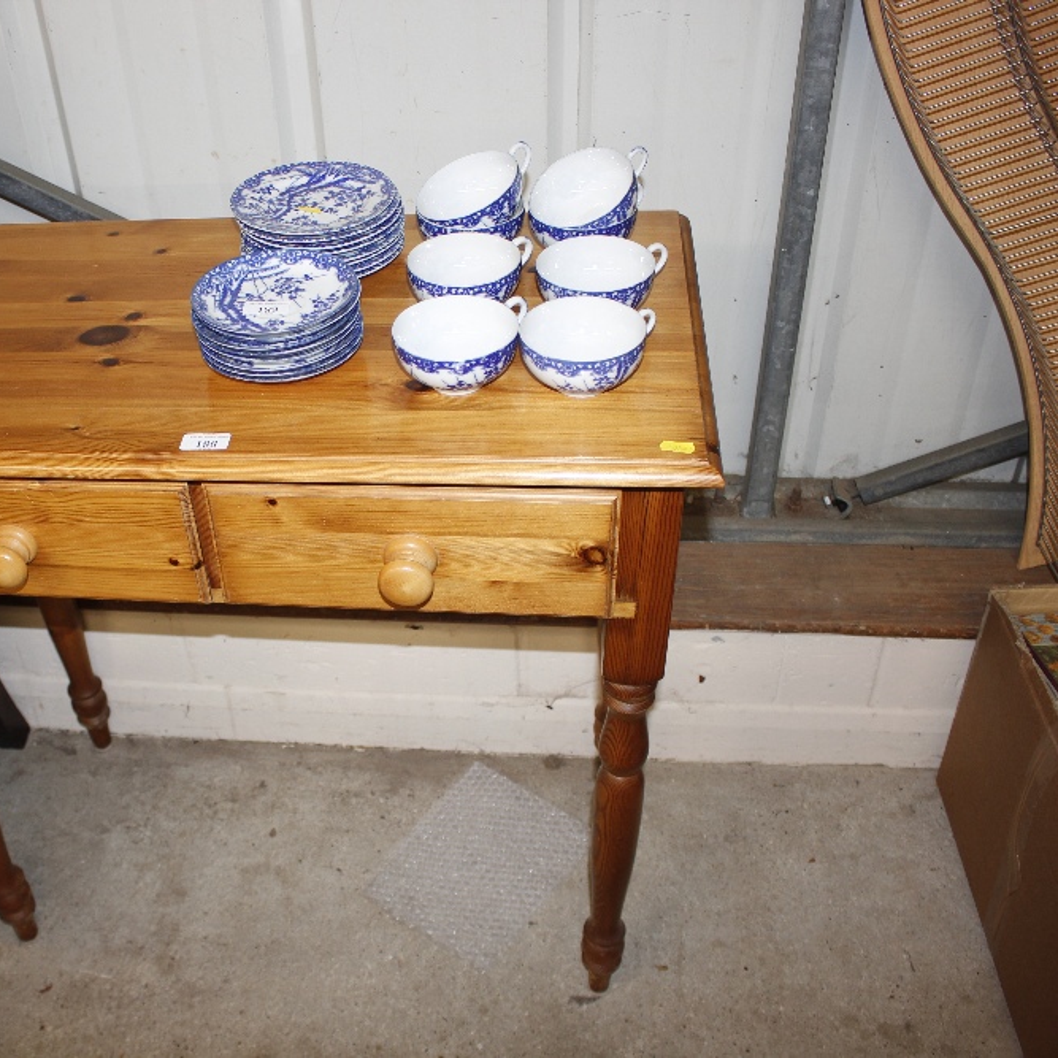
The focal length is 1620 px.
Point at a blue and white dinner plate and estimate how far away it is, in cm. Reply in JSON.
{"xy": [322, 213], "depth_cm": 158.2}
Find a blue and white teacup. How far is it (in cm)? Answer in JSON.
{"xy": [600, 268], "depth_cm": 146.2}
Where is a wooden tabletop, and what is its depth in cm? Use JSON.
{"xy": [146, 379], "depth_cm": 146.1}
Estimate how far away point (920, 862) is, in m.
1.864
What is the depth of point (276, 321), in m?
1.436
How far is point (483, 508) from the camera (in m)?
1.360
